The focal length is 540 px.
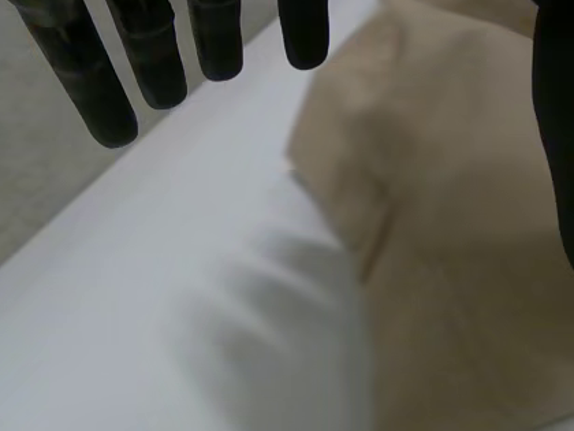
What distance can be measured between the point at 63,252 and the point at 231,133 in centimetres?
17.6

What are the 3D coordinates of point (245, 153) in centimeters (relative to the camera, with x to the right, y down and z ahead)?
(-2.7, -4.1, 36.3)

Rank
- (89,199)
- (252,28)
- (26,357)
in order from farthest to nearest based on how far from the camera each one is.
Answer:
(252,28), (89,199), (26,357)

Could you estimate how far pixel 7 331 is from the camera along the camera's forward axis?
1.263ft

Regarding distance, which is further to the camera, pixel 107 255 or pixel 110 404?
pixel 107 255

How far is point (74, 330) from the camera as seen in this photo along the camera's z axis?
0.313 meters

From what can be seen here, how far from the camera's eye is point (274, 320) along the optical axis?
21.1cm

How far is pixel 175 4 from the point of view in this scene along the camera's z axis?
61.9cm

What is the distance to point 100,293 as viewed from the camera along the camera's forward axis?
331 mm

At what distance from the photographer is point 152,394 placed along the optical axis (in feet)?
0.715

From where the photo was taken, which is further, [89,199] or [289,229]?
[89,199]

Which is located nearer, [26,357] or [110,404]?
[110,404]

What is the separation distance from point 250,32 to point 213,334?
0.523 m

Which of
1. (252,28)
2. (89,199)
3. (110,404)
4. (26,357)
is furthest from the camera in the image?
(252,28)

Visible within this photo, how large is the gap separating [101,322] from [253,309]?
0.386 ft

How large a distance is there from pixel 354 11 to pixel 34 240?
0.387 m

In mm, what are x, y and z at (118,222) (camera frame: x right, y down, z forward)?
(-130, 6, 421)

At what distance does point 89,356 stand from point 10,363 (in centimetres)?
9.6

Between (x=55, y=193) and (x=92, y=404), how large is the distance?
0.398 metres

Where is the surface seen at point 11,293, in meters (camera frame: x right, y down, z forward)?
(-0.230, 0.066, 0.456)

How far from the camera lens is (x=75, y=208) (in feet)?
1.805

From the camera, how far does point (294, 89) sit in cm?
40.2

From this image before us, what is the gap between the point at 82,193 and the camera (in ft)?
1.938
